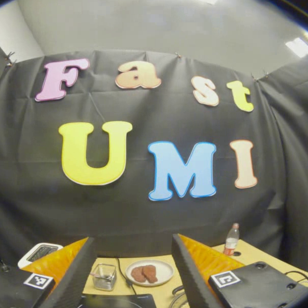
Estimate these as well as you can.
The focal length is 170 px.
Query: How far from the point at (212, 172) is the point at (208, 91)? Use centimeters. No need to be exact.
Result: 58 cm.
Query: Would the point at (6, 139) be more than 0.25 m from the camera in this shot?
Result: Yes.
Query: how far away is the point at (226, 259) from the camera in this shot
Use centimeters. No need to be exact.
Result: 9 cm.
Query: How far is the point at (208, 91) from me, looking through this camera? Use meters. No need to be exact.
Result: 0.94 m.
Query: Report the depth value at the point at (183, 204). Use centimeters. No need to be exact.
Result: 78 cm.
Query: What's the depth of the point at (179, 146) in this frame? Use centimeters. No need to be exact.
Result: 82 cm.
